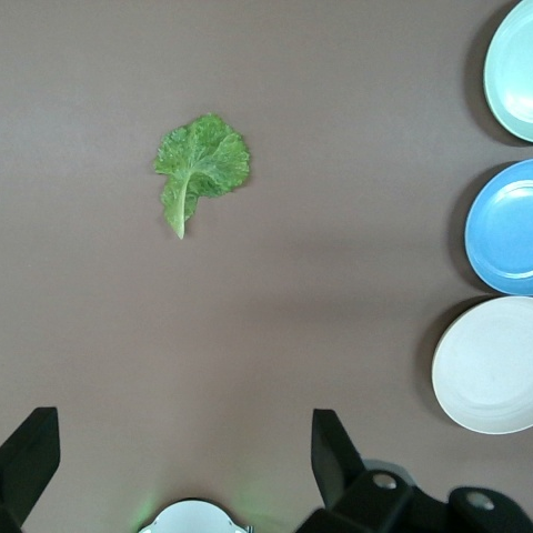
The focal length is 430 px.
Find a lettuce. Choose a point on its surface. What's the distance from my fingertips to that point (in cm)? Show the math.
Where the fingertips would meet: pixel (185, 434), depth ≈ 16.4 cm
Lettuce: pixel (199, 168), depth ≈ 59.4 cm
Forward = object depth - fingertip depth = 59.4 - 16.4 = 43.0 cm
Right of the fingertips ≈ -0.8 cm
Down from the fingertips ≈ -20.4 cm
Straight-line distance = sqrt(forward^2 + right^2 + down^2) = sqrt(43.0^2 + (-0.8)^2 + (-20.4)^2) = 47.6 cm
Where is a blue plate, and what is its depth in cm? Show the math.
Pixel: (520, 229)
Edge pixels: (514, 164), (514, 294)
Apparent span = 294 - 164 = 130 px
True span ≈ 18.8 cm
Depth = focal length * true span / apparent span = 430 * 18.8 / 130 = 62.2 cm
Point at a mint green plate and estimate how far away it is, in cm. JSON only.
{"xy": [531, 67], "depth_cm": 57.6}
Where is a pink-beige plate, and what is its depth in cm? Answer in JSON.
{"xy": [504, 368], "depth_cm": 67.1}
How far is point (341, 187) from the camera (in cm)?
62.0
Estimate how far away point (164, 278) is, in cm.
64.6
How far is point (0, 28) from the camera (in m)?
0.57
